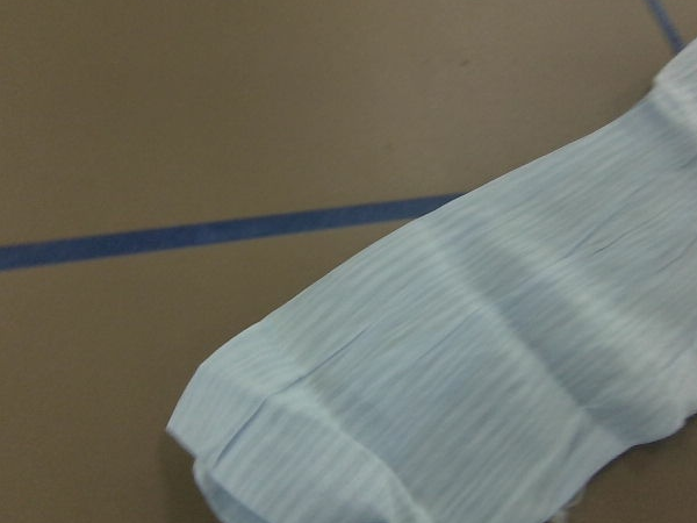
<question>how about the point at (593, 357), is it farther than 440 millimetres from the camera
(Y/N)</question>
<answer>N</answer>
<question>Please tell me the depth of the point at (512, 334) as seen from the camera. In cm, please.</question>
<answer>Looks like 20.7 centimetres.</answer>
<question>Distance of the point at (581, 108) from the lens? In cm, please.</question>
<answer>Roughly 28.7 centimetres from the viewpoint.</answer>
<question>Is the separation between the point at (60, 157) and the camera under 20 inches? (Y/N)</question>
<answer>Y</answer>
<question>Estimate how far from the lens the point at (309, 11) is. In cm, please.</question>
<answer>Looks like 27.7 centimetres.</answer>
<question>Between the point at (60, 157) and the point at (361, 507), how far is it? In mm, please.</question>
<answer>About 176 millimetres, straight-line.</answer>
